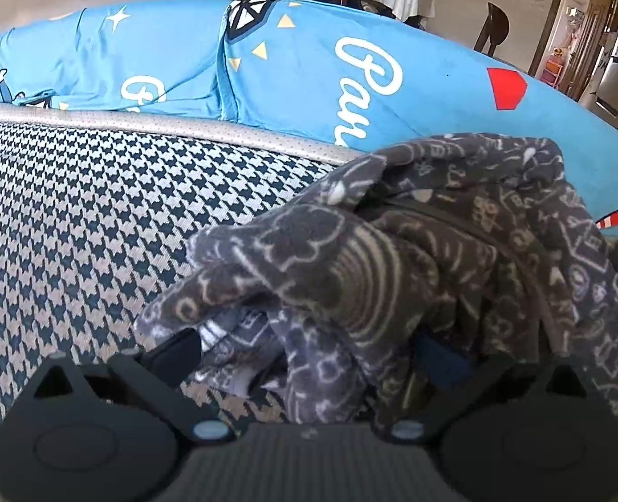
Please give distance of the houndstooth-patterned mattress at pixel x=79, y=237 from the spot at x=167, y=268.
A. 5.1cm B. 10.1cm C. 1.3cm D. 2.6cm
B
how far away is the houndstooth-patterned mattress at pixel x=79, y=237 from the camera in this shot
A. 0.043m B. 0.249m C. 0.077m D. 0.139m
B
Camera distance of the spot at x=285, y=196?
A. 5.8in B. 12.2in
B
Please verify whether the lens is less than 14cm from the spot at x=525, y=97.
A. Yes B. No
B
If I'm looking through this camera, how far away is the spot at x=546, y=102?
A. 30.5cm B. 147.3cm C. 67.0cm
A
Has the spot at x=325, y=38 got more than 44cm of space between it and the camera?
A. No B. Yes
A
